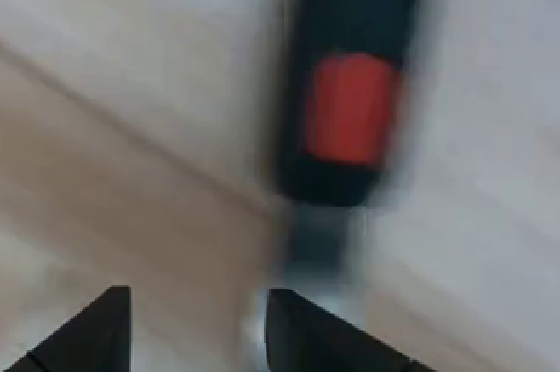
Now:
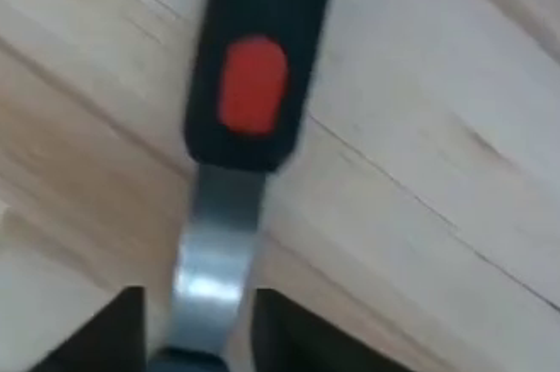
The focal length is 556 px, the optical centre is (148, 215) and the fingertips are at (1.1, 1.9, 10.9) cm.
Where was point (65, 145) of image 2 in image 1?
[115, 186]
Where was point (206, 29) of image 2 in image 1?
[294, 45]
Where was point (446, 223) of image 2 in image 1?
[554, 247]
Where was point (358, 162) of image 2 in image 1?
[453, 186]
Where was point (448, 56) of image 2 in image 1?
[554, 65]
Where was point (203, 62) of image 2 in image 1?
[292, 83]
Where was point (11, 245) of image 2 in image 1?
[51, 304]
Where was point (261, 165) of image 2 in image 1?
[356, 200]
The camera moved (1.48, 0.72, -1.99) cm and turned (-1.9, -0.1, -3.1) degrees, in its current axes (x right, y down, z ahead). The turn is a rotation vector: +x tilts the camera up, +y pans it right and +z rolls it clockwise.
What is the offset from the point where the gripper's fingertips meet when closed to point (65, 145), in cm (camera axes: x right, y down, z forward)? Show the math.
Match in image 1: (115, 186)
Lens distortion: small
With the camera's turn undone = (115, 186) rotated by (1.9, 0.1, 3.1) degrees = (118, 166)
Disparity in x = 118 − 65 = 53 px
Pixels from centre = 118 − 148 = -30 px
Depth = (focal length × move right − pixels from centre × move ahead) / disparity = (556 × 1.48 − (-30) × (-1.99)) / 53 = (822.88 − 59.7) / 53 = 763.18 / 53 = 14.4 cm
Right of the camera = (x − centre x) × depth / focal length = (65 − 148) × 14.4 / 556 = -2.1 cm
Down from the camera = (y − centre y) × depth / focal length = (145 − 215) × 14.4 / 556 = -1.8 cm
From the fingertips = (right, down, depth) − fingertips = (-2.1, -1.8, 14.4) − (1.1, 1.9, 10.9) = (-3.2, -3.7, 3.5) cm
If I closed now, would that point be between the fingertips? no
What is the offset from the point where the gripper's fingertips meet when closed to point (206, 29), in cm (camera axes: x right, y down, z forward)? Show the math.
Match in image 1: (294, 45)
Lens distortion: small
With the camera's turn undone = (294, 45) rotated by (1.9, 0.1, 3.1) degrees = (306, 33)
Disparity in x = 306 − 206 = 100 px
Pixels from centre = 306 − 148 = 158 px
Depth = (focal length × move right − pixels from centre × move ahead) / disparity = (556 × 1.48 − 158 × (-1.99)) / 100 = (822.88 − (-314.42)) / 100 = 1137.3 / 100 = 11.4 cm
Right of the camera = (x − centre x) × depth / focal length = (206 − 148) × 11.4 / 556 = 1.2 cm
Down from the camera = (y − centre y) × depth / focal length = (29 − 215) × 11.4 / 556 = -3.8 cm
From the fingertips = (right, down, depth) − fingertips = (1.2, -3.8, 11.4) − (1.1, 1.9, 10.9) = (0.1, -5.7, 0.5) cm
If I closed now, would that point be between the fingertips? no
